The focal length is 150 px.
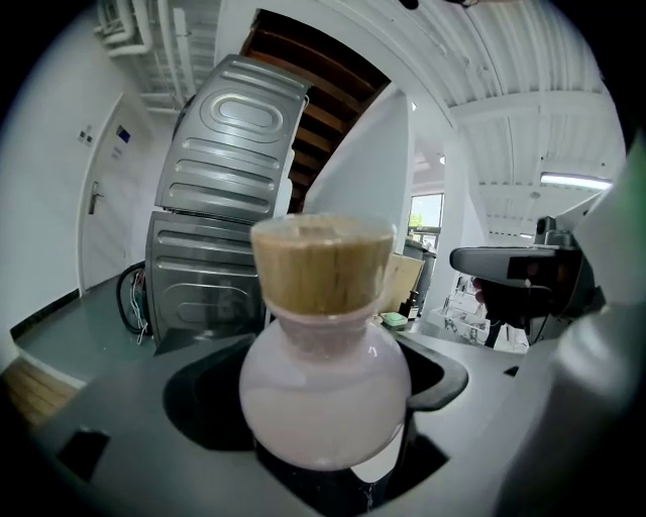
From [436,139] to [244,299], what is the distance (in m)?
2.667

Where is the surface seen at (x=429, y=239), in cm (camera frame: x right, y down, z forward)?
(382.6, -71.4, 488.5)

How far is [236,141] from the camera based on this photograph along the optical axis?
0.458 metres

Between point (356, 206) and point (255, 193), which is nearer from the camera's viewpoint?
point (255, 193)

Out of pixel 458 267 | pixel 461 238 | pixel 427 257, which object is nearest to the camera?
pixel 458 267

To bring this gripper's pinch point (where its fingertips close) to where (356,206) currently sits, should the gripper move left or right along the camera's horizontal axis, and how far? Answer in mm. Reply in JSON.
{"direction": "right", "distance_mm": 297}

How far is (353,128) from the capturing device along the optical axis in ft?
4.395

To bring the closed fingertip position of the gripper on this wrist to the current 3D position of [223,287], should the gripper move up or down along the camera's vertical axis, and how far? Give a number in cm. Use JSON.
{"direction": "down", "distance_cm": 5.8}

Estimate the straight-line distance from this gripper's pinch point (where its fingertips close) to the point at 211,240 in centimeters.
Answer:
58.6

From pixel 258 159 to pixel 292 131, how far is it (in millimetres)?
213

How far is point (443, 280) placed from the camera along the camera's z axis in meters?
1.331

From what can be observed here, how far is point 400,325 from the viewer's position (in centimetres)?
57.8

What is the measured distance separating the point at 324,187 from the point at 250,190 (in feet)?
5.270

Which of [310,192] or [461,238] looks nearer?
[461,238]

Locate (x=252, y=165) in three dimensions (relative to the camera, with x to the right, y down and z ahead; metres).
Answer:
(-0.282, -0.373, 0.514)

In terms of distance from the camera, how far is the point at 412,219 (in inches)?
185.98

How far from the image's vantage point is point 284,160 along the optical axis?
1.885ft

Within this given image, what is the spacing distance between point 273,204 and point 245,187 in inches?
5.01

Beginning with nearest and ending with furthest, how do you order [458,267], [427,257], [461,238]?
1. [458,267]
2. [461,238]
3. [427,257]

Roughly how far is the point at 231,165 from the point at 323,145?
145.7 cm

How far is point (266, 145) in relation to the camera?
1.714 ft

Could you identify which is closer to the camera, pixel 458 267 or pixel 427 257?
pixel 458 267

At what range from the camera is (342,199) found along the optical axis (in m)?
1.570

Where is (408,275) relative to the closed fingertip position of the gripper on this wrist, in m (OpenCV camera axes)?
(0.416, 0.026, 0.600)

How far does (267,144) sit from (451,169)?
1.921 metres

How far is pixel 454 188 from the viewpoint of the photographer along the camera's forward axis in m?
1.267

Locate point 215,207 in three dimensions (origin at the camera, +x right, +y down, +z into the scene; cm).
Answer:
(-40.0, -19.2, 47.6)
